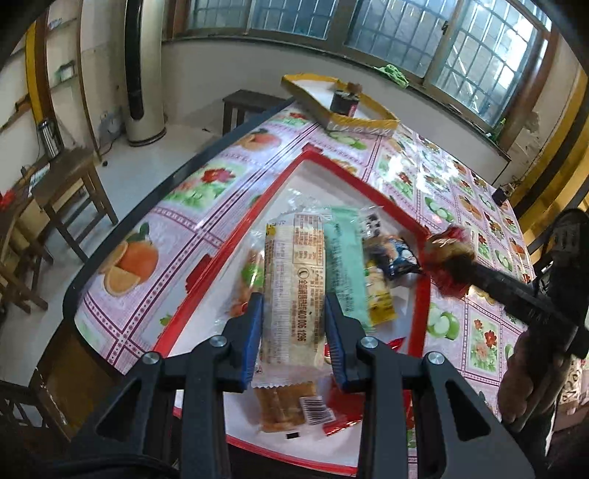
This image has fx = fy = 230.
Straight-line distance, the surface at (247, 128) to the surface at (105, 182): 148.4 centimetres.
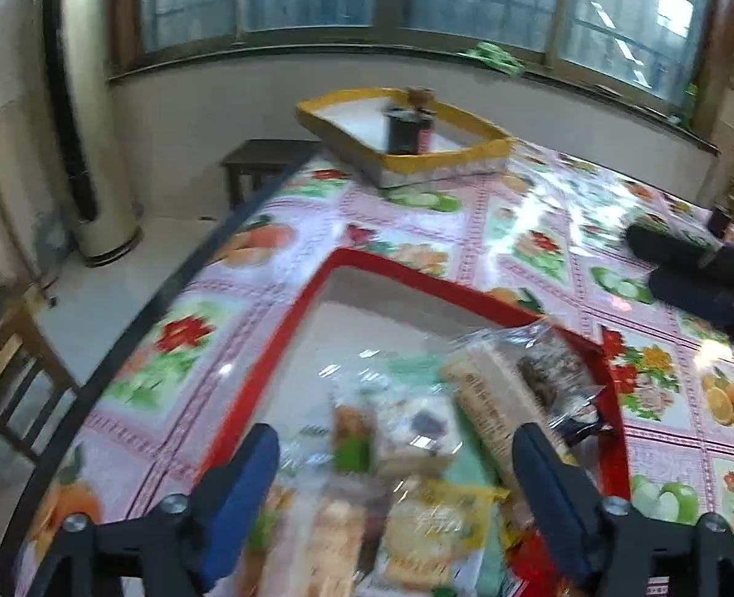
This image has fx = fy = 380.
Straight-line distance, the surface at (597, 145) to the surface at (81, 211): 218.5 centimetres.
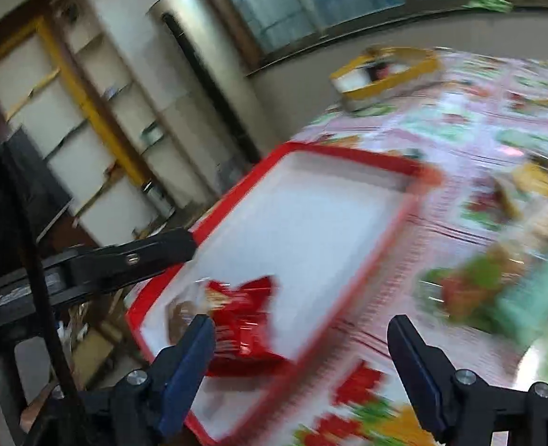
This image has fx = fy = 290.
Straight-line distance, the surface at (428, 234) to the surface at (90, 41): 225.8 centimetres.
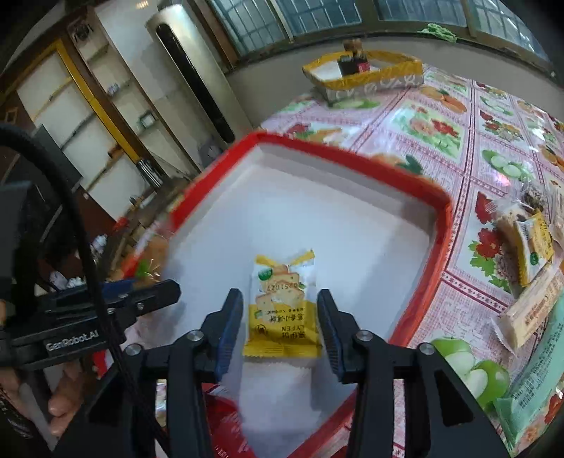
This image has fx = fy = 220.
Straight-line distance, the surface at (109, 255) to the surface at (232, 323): 146.5 centimetres.
